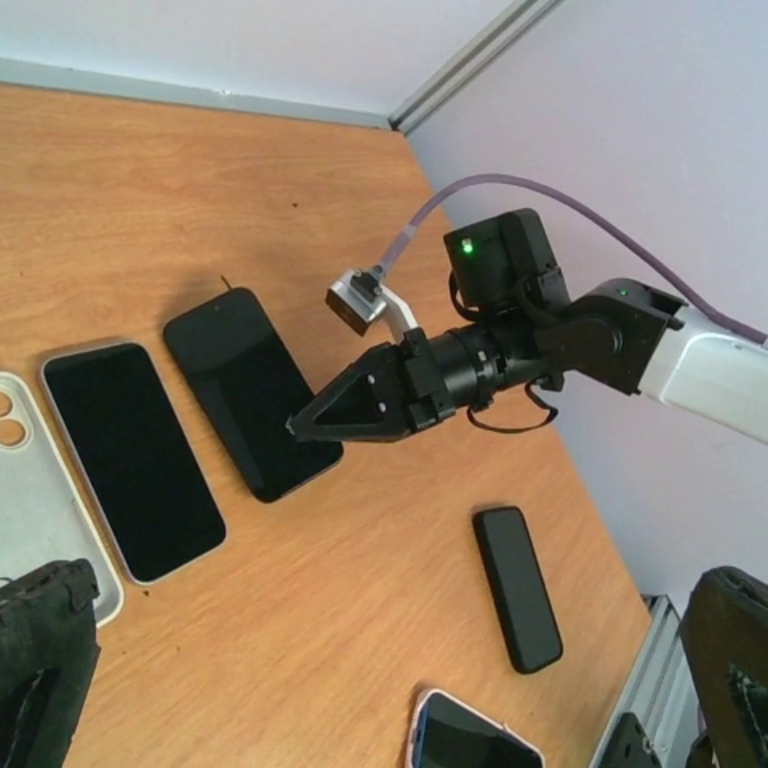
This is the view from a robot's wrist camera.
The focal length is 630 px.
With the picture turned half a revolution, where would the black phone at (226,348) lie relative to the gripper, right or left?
right

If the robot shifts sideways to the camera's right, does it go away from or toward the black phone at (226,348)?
away from

